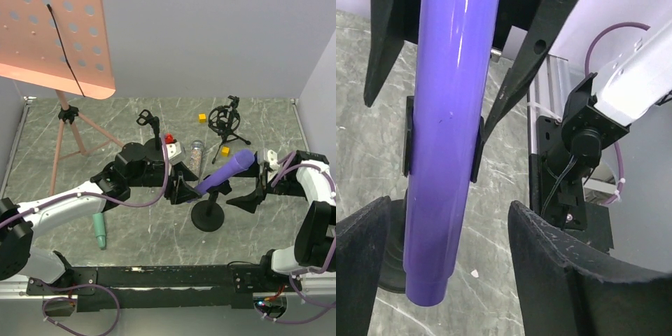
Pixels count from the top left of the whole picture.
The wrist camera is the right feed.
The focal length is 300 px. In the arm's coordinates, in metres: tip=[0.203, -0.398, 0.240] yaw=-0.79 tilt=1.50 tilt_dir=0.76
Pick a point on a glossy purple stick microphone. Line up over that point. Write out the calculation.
Glossy purple stick microphone: at (449, 140)
Where the gripper would land: (449, 205)
Error right in the image ~ -0.006 m
Error up in the image ~ 0.018 m
Image right, in the arm's axes = (cos(yaw), sin(yaw)) = (cos(-0.79), sin(-0.79)) = (0.704, -0.710)
Image up, in the arm's axes = (-sin(yaw), cos(yaw)) = (0.710, 0.704)
Move = error right * image right + error up * image up = -0.006 * (0.704, -0.710) + 0.018 * (0.710, 0.704) = (0.009, 0.017) m
Goal = tip + move = (0.203, -0.398) + (0.009, 0.017) = (0.212, -0.381) m
Distance to move = sqrt(0.009**2 + 0.017**2) = 0.019 m
Lined up before moving (within 0.02 m)? 0.019 < 0.02, so yes
